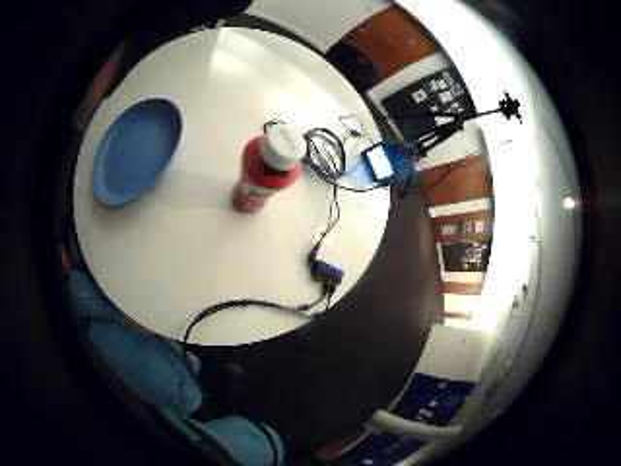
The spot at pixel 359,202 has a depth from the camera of 0.464 metres.
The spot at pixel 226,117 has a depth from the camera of 0.243 metres.
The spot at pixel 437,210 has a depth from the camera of 2.523 metres.
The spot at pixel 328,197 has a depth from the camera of 0.391 metres.
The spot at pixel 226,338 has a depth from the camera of 0.212 metres.
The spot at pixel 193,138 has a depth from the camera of 0.205 metres.
